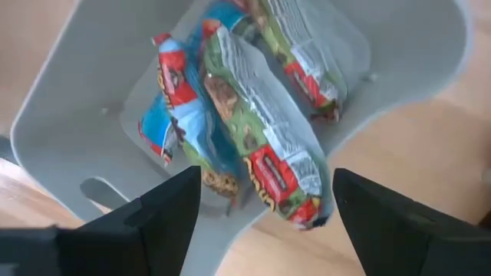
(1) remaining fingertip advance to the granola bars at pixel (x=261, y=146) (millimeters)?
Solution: 19 millimeters
